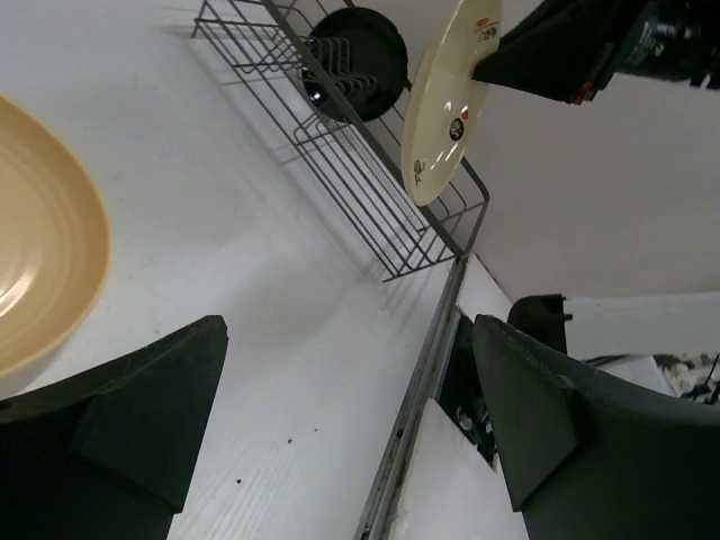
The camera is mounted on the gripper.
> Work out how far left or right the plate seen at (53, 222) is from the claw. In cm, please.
left by 18.8
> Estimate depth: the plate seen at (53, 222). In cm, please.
27.3
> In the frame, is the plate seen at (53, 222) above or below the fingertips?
above
